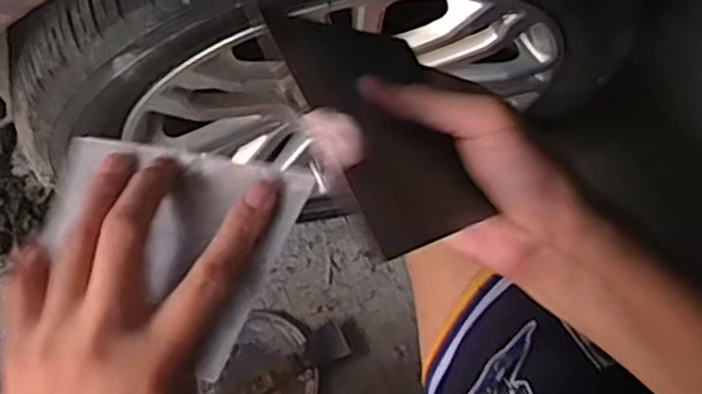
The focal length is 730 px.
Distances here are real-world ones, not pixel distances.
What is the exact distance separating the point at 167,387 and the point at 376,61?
7.31 inches

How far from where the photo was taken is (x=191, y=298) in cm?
31.9

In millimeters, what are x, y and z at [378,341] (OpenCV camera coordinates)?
(31, 165, 892)

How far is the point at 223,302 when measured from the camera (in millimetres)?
325

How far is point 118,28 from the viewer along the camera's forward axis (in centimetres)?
46.3

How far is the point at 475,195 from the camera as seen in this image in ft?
1.18

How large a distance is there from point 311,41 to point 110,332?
163 mm

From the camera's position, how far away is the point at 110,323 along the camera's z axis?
31.5 cm

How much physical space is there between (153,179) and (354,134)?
102 millimetres

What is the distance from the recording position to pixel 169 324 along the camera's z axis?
31.6 cm

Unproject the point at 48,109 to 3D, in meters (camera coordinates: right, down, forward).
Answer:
(-0.223, -0.066, 0.533)

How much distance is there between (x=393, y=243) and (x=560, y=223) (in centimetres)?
9.3

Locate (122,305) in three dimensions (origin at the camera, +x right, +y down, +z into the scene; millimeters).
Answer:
(-97, 45, 319)

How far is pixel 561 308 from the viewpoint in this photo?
1.254 ft

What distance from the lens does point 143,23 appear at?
45.7 centimetres

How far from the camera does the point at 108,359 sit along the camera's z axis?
1.023 feet

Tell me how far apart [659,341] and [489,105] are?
15.2 centimetres

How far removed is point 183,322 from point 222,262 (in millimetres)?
29
